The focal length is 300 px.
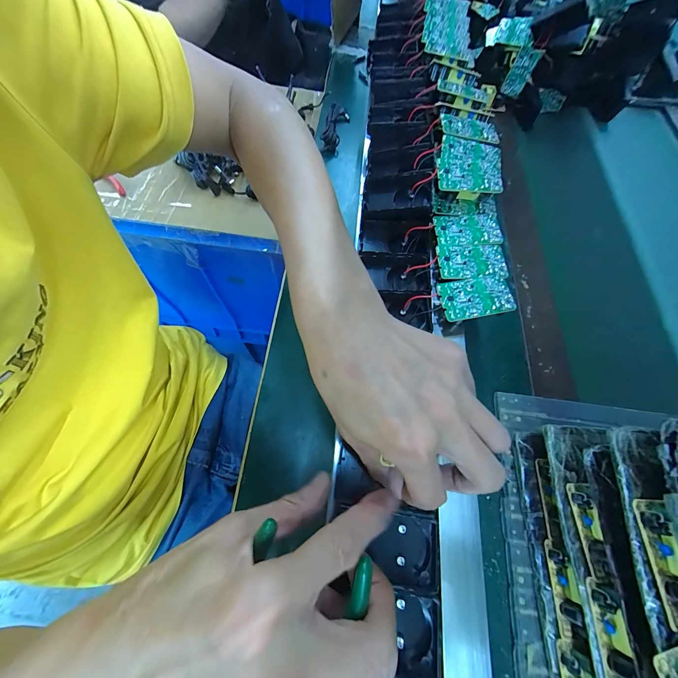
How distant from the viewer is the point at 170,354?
0.380 metres

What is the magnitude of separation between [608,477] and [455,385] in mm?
167

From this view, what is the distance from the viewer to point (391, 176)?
31.5cm

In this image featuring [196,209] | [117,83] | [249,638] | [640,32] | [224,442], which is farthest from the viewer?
[640,32]

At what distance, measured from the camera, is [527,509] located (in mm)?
263

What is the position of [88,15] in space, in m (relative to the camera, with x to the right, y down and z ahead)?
(-0.147, -0.190, 0.174)

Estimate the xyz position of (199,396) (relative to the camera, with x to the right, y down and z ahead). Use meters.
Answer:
(-0.185, 0.076, 0.393)

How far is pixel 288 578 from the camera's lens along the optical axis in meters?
0.133

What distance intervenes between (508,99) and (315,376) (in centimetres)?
63.2

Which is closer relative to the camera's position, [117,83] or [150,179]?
[117,83]

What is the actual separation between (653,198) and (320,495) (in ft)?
2.142

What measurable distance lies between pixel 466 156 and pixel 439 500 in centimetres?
31.7

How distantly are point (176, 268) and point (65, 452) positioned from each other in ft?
1.015

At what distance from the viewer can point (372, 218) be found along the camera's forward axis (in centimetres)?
31.2

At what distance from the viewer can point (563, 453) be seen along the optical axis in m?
0.252

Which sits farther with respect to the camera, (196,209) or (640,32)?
(640,32)

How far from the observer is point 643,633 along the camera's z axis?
180mm

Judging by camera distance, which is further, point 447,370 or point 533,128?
point 533,128

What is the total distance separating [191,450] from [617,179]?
2.405 ft

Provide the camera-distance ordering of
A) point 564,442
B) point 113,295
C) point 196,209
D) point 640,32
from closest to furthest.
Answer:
point 564,442 → point 113,295 → point 196,209 → point 640,32

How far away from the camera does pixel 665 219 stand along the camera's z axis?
1.479ft

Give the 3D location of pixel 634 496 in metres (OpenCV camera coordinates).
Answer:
(0.186, 0.099, 0.187)

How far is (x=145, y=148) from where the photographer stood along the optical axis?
0.733 feet
